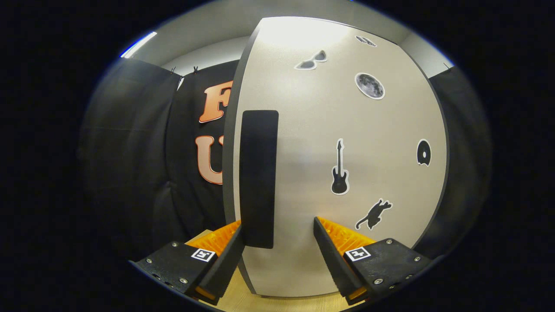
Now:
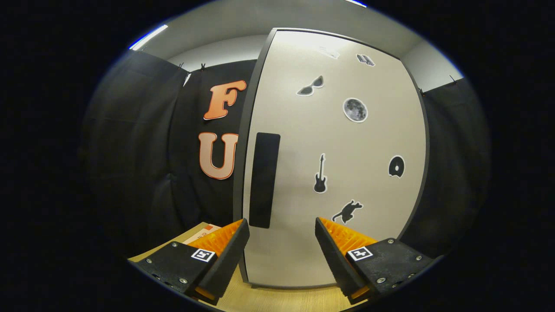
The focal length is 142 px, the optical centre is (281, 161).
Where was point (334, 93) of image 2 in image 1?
[341, 68]
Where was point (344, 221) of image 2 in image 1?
[370, 226]
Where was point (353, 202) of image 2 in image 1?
[381, 201]
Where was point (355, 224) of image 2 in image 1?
[383, 229]
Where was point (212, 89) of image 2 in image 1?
[206, 91]
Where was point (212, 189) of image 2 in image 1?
[214, 196]
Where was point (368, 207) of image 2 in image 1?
[397, 206]
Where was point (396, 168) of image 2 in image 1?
[424, 154]
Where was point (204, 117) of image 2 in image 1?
[200, 120]
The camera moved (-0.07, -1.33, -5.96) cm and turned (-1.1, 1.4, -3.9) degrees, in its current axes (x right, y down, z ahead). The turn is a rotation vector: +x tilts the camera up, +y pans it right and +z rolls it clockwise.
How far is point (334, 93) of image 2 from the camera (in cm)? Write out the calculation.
Match in image 1: (341, 68)
Lens distortion: too large to triangulate
Depth by eye ≈ 19.2 cm
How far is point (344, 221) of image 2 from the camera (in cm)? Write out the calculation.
Match in image 1: (370, 226)
Lens distortion: too large to triangulate
Depth by eye ≈ 20.2 cm
